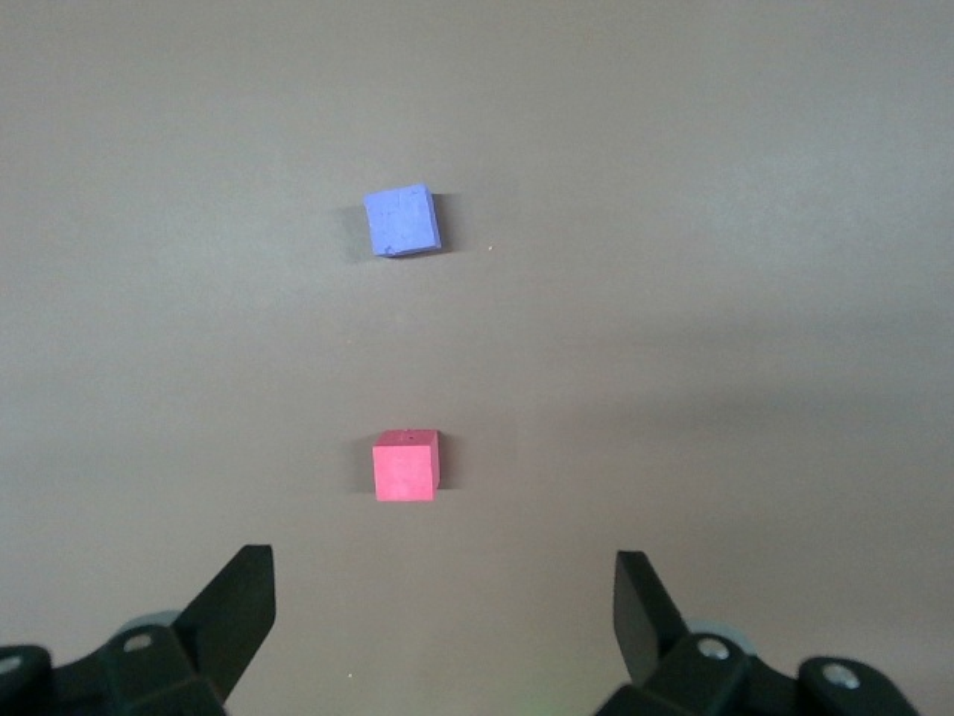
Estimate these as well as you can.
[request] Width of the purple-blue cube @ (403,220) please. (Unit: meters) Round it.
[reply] ~0.06 meters
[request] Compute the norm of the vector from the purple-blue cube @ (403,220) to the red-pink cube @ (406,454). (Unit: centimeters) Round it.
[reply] ~23 centimeters
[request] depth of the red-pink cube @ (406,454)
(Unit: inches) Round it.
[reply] ~23 inches
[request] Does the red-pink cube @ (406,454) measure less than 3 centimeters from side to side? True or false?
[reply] false
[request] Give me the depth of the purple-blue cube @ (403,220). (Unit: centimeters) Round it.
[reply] ~56 centimeters
